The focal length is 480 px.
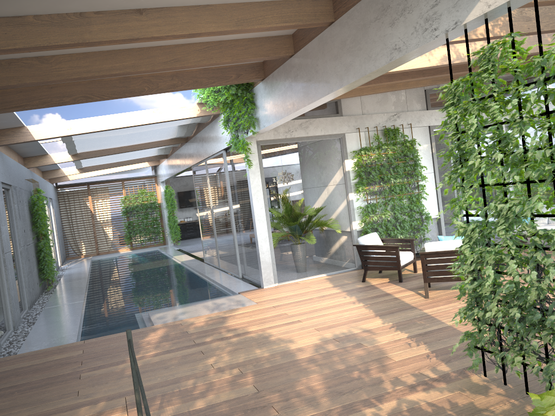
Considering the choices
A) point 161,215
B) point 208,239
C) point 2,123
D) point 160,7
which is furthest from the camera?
point 161,215

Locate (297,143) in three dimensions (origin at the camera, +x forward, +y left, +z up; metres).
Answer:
(8.96, -0.37, 1.20)

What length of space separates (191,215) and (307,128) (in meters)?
15.3

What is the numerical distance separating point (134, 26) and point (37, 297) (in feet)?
26.8

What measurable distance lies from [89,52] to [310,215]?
495 centimetres

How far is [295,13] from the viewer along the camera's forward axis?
16.3 feet

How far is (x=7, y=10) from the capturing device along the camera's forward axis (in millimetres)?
3938

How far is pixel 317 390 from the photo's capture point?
13.2 feet

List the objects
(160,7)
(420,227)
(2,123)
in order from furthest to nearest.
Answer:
(420,227) → (2,123) → (160,7)

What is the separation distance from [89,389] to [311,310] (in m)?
3.04

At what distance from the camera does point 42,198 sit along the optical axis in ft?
37.1

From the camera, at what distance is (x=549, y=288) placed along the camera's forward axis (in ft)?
10.3

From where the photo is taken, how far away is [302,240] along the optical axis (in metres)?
8.98

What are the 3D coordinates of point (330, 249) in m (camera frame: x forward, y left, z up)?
(9.18, -1.01, -0.79)

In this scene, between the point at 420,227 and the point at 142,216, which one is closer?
the point at 420,227

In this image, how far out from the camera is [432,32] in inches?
146

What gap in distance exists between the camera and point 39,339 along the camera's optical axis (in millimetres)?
7004

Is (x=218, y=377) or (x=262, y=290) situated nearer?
(x=218, y=377)

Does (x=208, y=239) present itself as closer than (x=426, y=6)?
No

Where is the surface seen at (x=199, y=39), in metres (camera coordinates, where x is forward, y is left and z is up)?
(5.63, 0.91, 1.98)

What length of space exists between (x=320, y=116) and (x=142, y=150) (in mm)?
7263

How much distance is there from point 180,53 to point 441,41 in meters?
3.11

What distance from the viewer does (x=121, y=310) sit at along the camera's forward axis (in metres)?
8.77
